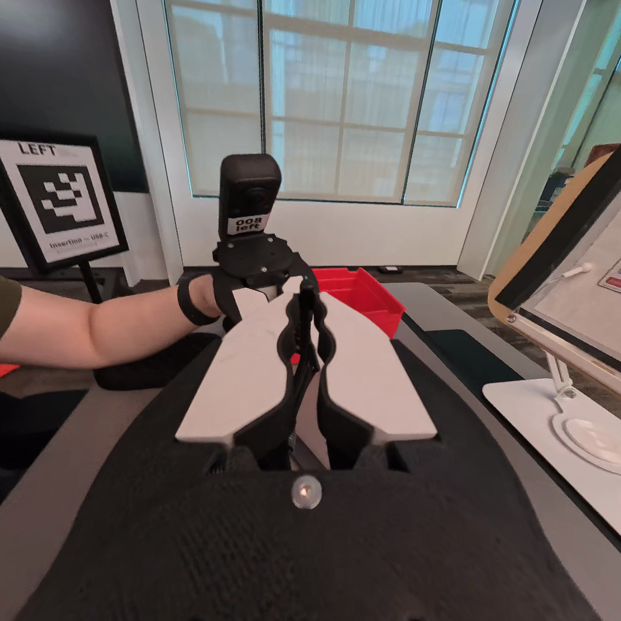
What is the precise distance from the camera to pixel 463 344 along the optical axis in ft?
1.740

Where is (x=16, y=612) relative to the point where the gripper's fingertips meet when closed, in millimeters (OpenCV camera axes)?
(-217, 231, 48)

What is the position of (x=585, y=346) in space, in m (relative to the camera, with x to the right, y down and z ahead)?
(0.292, 0.039, 0.276)

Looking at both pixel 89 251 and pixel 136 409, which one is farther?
pixel 89 251

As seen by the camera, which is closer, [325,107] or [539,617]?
[539,617]

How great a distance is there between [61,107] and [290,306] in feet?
5.036

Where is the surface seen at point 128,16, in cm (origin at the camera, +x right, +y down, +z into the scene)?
(-127.7, -206.4, 183.2)

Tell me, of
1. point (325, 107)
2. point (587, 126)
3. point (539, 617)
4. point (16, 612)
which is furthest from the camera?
point (587, 126)

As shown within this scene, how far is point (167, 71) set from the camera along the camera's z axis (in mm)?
2115

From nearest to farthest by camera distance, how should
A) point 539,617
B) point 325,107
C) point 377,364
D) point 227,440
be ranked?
point 539,617
point 227,440
point 377,364
point 325,107

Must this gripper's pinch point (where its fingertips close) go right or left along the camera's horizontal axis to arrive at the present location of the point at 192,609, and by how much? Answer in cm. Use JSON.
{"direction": "left", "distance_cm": 1.6}

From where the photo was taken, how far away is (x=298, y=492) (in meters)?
0.052

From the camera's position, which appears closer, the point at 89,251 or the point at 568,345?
the point at 568,345

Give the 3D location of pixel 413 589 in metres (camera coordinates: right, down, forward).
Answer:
(0.015, 0.042, 0.039)

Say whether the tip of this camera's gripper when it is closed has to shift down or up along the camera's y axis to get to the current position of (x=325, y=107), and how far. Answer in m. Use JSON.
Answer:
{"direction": "up", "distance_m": 1.919}

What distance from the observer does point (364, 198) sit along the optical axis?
2.911 m

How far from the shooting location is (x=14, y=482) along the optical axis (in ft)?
1.283

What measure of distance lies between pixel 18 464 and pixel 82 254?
508 mm

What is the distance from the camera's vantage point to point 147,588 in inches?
1.55

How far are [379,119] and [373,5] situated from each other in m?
0.802

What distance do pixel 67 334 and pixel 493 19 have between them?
12.894 ft

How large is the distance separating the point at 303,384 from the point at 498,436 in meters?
0.337

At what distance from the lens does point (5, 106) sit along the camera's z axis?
0.984 metres

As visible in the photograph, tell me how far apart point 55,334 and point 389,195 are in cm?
317.4

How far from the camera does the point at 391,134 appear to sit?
8.758ft

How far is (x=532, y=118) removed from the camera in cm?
243.6

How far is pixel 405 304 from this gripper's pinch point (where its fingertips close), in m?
0.595
